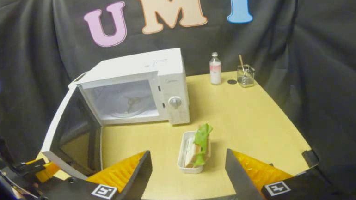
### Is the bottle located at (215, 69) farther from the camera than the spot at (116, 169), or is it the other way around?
The bottle located at (215, 69), by depth.

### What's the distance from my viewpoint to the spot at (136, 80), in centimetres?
It's roughly 49.4 centimetres from the lens.

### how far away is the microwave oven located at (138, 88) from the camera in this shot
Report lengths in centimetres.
That's 81.5 centimetres.

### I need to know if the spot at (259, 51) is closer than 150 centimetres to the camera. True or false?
true

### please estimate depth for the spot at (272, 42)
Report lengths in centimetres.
Roughly 75.3 centimetres.

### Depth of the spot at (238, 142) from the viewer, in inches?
Roughly 18.3 inches from the viewpoint.

